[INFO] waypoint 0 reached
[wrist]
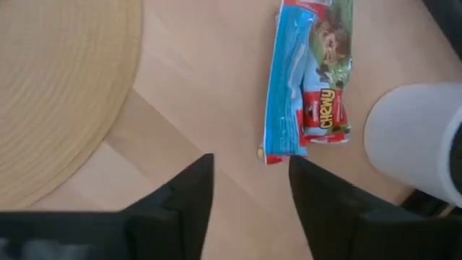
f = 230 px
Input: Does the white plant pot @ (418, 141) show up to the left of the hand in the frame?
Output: No
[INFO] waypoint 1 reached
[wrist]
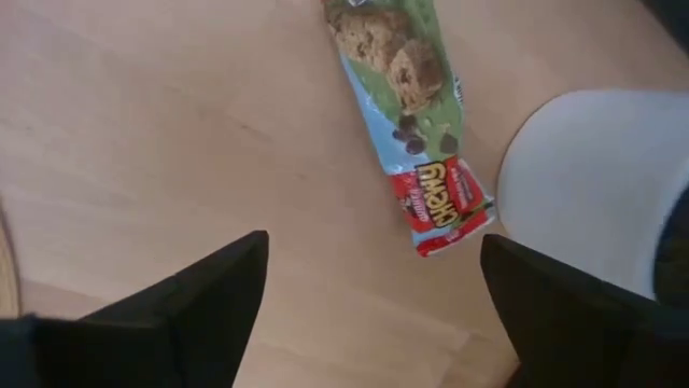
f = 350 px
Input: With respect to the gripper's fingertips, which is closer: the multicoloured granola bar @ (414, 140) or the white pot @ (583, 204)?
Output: The multicoloured granola bar
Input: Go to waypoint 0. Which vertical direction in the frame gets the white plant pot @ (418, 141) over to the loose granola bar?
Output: Up
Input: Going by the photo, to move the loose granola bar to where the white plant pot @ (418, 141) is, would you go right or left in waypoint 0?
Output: Right
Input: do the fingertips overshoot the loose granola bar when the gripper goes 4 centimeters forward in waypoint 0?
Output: No
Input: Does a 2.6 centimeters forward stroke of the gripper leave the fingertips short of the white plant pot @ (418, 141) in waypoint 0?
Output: Yes
